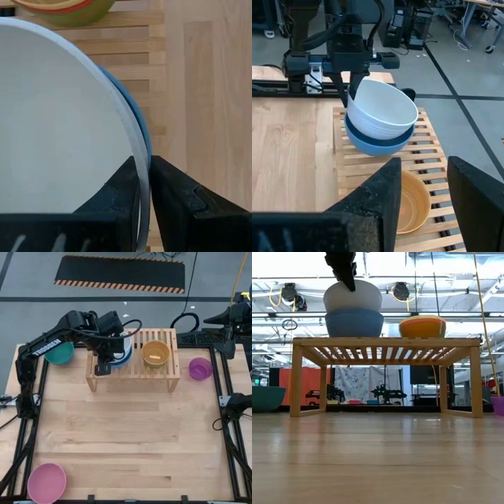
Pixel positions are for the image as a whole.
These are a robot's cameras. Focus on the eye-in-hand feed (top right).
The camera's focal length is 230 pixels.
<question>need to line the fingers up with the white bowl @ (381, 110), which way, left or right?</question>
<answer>left</answer>
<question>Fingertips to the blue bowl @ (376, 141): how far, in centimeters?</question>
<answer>32.7 centimeters</answer>
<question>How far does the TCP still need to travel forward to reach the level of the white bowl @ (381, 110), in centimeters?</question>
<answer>39.2 centimeters</answer>
